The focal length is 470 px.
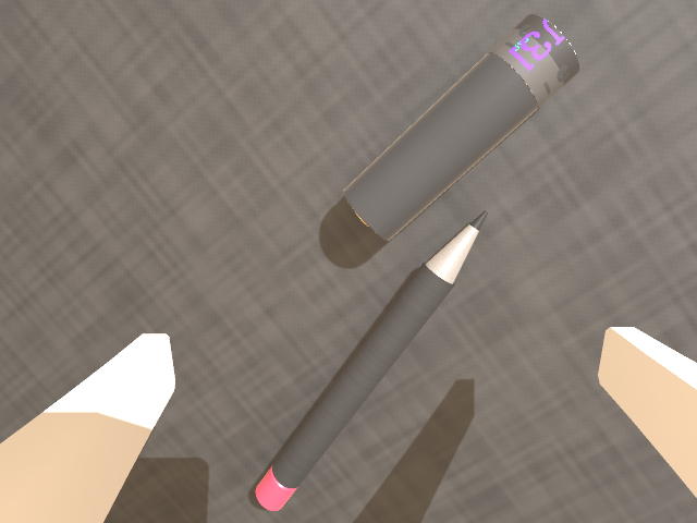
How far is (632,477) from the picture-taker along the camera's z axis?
0.542 feet

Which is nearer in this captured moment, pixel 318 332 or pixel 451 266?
pixel 451 266

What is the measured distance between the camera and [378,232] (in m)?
0.14

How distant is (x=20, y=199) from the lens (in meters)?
0.17

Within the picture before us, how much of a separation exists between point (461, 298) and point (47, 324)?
6.12 inches

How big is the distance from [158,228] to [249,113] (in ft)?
0.17

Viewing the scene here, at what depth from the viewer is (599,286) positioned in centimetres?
15.2

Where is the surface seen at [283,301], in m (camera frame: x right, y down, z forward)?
(-0.023, 0.014, 0.166)

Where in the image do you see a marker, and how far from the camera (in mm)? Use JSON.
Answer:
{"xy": [367, 368], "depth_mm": 155}

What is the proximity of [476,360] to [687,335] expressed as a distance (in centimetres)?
6.7

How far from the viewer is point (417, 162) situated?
0.426ft

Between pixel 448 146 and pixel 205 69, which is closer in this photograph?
pixel 448 146

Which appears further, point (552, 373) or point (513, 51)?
point (552, 373)

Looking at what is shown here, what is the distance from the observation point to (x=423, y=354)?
16.4 cm

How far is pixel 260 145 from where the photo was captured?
6.10 inches

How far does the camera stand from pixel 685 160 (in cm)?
14.1

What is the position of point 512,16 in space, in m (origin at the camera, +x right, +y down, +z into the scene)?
(0.048, -0.072, 0.138)

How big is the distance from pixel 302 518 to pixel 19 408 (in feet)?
0.40

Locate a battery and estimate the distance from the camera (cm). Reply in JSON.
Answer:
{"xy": [463, 125], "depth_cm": 12.6}
